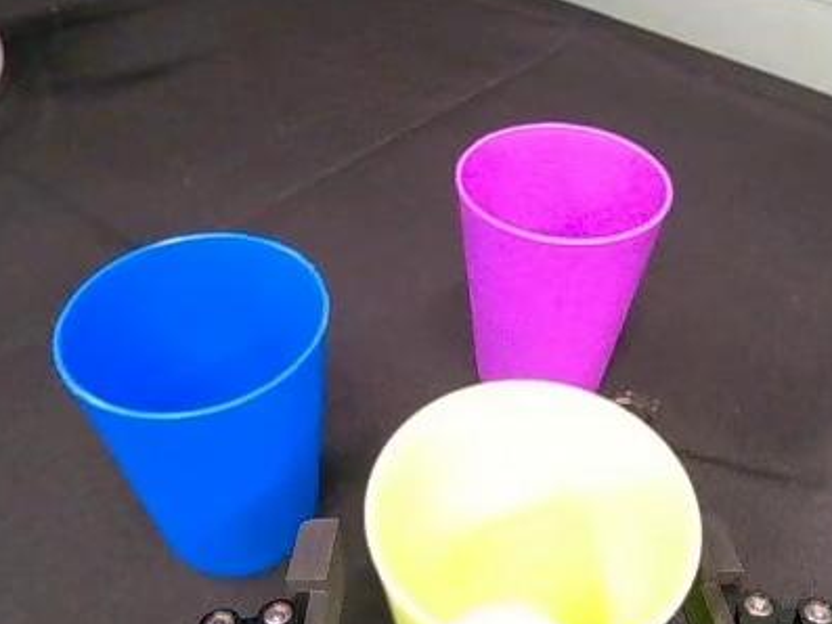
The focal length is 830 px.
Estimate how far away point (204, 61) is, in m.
0.47
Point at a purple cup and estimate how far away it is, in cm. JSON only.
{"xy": [558, 248], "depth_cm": 22.5}
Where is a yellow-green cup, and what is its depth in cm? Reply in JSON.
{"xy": [533, 551], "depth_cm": 18.8}
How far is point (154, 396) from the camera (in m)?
0.23
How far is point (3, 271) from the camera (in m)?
0.33
